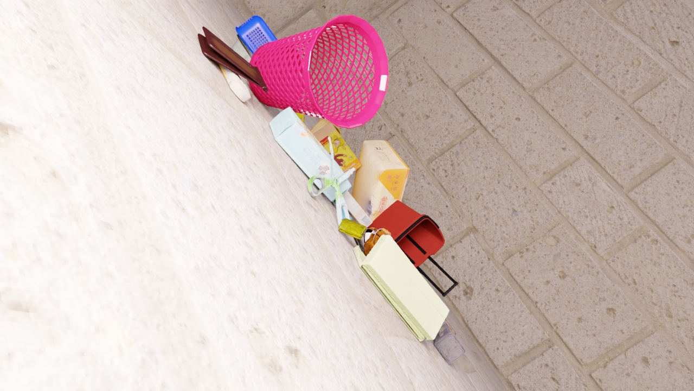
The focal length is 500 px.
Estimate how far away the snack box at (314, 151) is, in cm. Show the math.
Edge pixels: (277, 114), (343, 192)
Actual size ≈ 18.4 cm
Size in pixels = √((343 − 277)² + (192 − 114)²) = 102 px
Depth = focal length × actual size / size in pixels = 500 × 18.4 / 102 = 90.2 cm
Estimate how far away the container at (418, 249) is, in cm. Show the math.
Edge pixels: (381, 213), (457, 284)
Actual size ≈ 22.6 cm
Size in pixels = √((457 − 381)² + (284 − 213)²) = 104 px
Depth = focal length × actual size / size in pixels = 500 × 22.6 / 104 = 108.7 cm
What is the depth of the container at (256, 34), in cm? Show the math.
Edge pixels: (246, 20), (263, 45)
Actual size ≈ 6.4 cm
Size in pixels = √((263 − 246)² + (45 − 20)²) = 30 px
Depth = focal length × actual size / size in pixels = 500 × 6.4 / 30 = 106.7 cm
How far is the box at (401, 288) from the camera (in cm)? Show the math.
Edge pixels: (356, 246), (432, 340)
Actual size ≈ 19.6 cm
Size in pixels = √((432 − 356)² + (340 − 246)²) = 121 px
Depth = focal length × actual size / size in pixels = 500 × 19.6 / 121 = 81.0 cm
